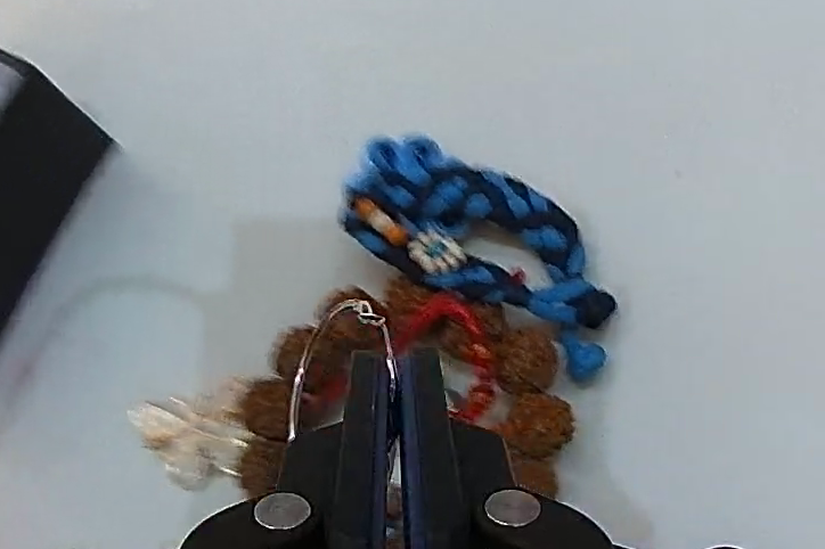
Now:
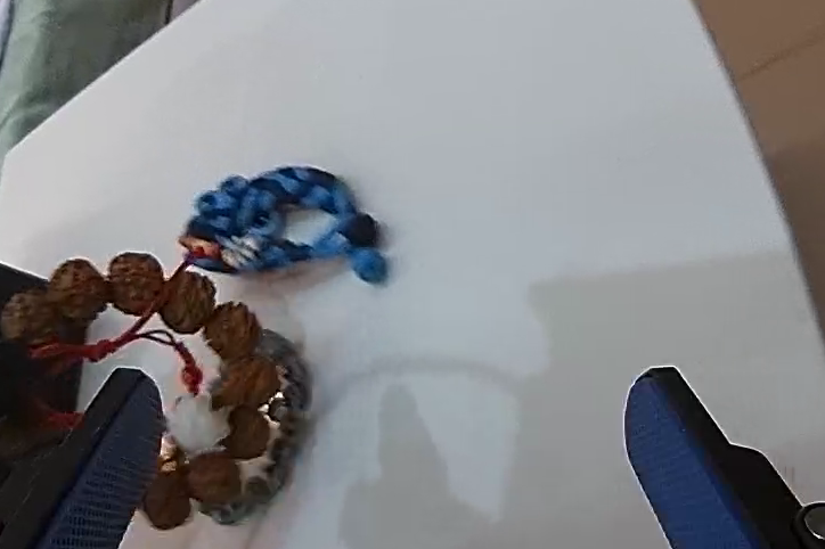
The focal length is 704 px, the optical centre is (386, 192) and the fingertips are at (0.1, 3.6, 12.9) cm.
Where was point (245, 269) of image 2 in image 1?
[436, 276]
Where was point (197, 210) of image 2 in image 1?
[372, 160]
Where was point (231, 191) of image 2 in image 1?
[424, 163]
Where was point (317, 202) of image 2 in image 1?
[540, 244]
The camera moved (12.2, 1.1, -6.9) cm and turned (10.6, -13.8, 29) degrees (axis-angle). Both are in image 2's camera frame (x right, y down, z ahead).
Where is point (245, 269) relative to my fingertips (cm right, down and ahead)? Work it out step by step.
In image 1: (436, 276)
Lens distortion: small
Corrected for the turn = (436, 276) rotated by (-10.6, 13.8, -29) degrees = (684, 332)
Disparity in x = 684 - 245 = 439 px
Pixels from centre = 684 - 386 = 298 px
Depth = (focal length · move right - pixels from centre · move ahead) / disparity = (704 · 12.2 - 298 · (-6.9)) / 439 = (8588.8 - (-2056.2)) / 439 = 10645 / 439 = 24.2 cm
Right of the camera = (x - centre x) · depth / focal length = (245 - 386) · 24.2 / 704 = -4.8 cm
Down from the camera = (y - centre y) · depth / focal length = (269 - 192) · 24.2 / 704 = 2.6 cm
From the fingertips = (right, down, depth) - fingertips = (-4.8, 2.6, 24.2) - (0.1, 3.6, 12.9) = (-4.9, -1.0, 11.3) cm
Would the fingertips close on that exact spot? no
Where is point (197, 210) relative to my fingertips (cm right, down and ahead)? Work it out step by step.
In image 1: (372, 160)
Lens distortion: small
Corrected for the turn = (372, 160) rotated by (-10.6, 13.8, -29) degrees = (557, 255)
Disparity in x = 557 - 197 = 360 px
Pixels from centre = 557 - 386 = 171 px
Depth = (focal length · move right - pixels from centre · move ahead) / disparity = (704 · 12.2 - 171 · (-6.9)) / 360 = (8588.8 - (-1179.9)) / 360 = 9768.7 / 360 = 27.1 cm
Right of the camera ≈ -7.5 cm
Down from the camera ≈ 0.7 cm
From the fingertips = (right, down, depth) - fingertips = (-7.5, 0.7, 27.1) - (0.1, 3.6, 12.9) = (-7.6, -2.9, 14.2) cm
Would the fingertips close on that exact spot? no
